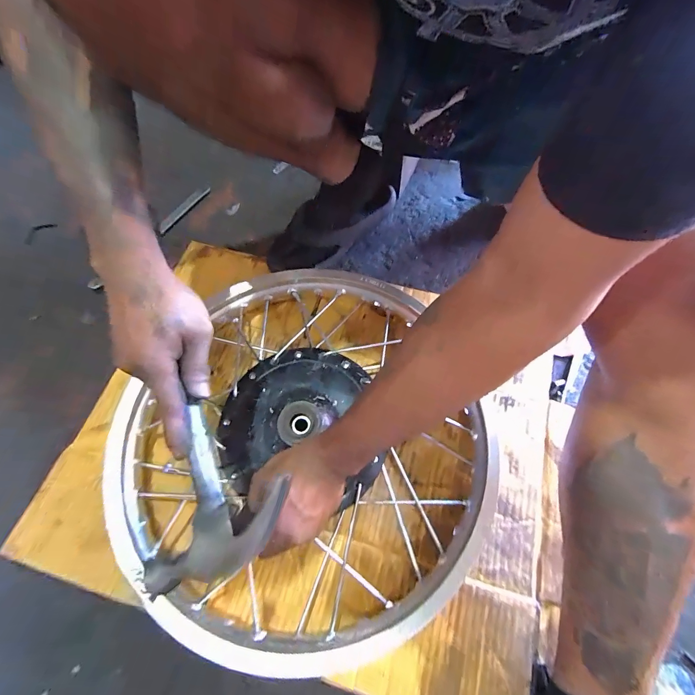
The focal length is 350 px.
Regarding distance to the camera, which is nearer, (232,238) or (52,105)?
(52,105)

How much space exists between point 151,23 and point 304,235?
1.163 feet

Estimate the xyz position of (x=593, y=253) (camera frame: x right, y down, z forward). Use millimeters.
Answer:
(127, -48, 179)

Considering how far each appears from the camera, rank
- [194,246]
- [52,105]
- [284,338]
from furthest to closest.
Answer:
[194,246] → [284,338] → [52,105]

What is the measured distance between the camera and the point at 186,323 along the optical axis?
0.28 metres

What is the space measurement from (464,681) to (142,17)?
22.84 inches

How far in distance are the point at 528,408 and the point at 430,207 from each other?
0.40 metres

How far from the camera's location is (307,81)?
273 mm

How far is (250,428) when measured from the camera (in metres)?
0.40

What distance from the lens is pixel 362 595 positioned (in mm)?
384

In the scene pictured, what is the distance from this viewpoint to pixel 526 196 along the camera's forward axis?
187mm

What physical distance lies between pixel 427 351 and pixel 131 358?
22.9 cm

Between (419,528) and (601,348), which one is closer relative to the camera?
(601,348)

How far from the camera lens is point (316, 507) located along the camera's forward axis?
31.8 cm

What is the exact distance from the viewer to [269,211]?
64.8cm

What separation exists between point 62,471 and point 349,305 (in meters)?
0.44

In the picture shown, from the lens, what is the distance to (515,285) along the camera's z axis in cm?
21.2

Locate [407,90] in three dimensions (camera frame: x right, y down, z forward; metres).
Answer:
(0.063, -0.270, 0.365)

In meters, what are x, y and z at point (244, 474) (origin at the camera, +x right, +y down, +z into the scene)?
(-0.112, 0.138, 0.375)

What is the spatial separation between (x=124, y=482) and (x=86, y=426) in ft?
0.41

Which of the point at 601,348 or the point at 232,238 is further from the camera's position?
the point at 232,238

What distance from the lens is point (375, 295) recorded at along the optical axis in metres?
0.50

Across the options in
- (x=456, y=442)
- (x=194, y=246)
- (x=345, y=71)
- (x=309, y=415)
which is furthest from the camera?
(x=194, y=246)
